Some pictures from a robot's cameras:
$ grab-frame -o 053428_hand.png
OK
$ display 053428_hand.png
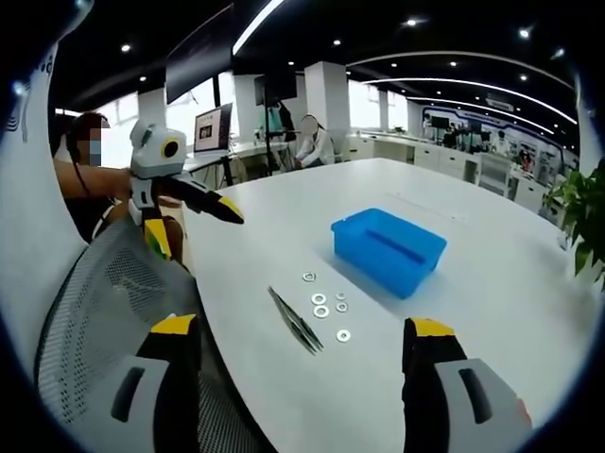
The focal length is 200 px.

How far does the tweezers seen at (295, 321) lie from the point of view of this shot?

22.8 cm

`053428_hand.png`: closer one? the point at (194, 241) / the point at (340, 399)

the point at (340, 399)

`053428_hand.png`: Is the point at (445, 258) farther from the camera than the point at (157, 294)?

yes

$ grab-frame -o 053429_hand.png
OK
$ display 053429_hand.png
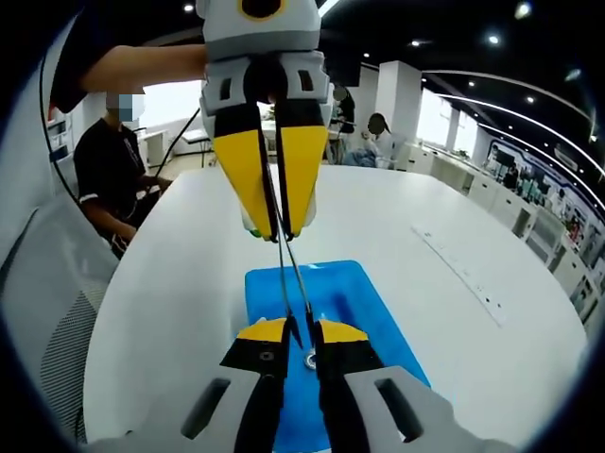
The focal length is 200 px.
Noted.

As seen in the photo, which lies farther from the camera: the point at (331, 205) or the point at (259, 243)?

the point at (331, 205)

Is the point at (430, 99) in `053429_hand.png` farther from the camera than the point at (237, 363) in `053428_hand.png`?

yes

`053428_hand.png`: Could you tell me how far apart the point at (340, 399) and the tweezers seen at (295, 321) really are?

11.3 cm

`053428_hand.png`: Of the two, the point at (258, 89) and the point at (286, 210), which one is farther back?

the point at (258, 89)

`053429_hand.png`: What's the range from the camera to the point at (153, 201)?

75.2 cm

